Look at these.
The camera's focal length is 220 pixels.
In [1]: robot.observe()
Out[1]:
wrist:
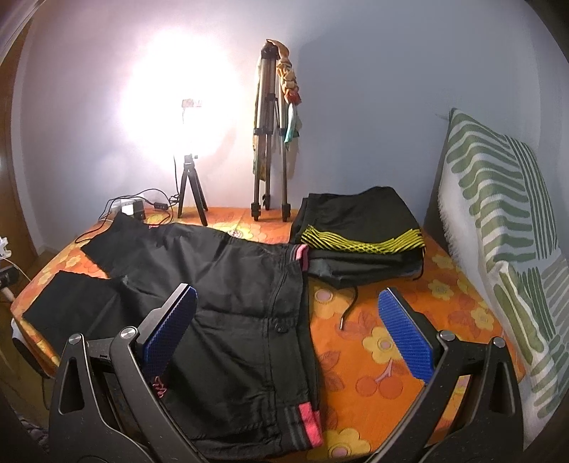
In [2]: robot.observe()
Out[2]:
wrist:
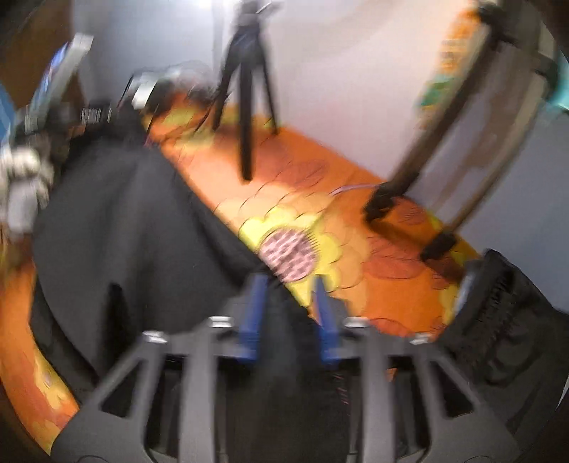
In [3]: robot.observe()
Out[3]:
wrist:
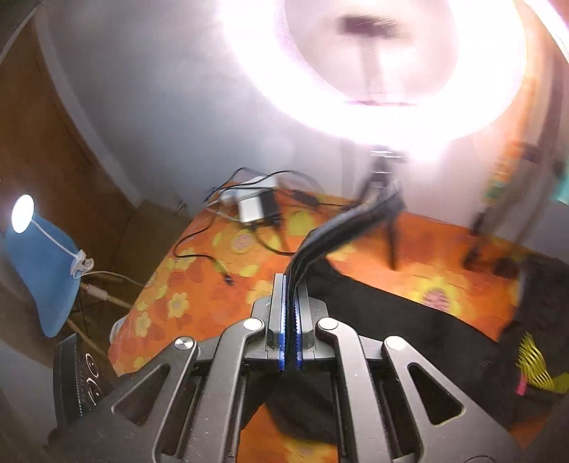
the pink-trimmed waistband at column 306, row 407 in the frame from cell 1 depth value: 6.7 inches
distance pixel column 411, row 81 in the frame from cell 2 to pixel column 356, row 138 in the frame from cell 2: 4.4 inches
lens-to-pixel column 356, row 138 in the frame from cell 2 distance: 10.6 inches
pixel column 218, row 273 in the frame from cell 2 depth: 5.6 inches
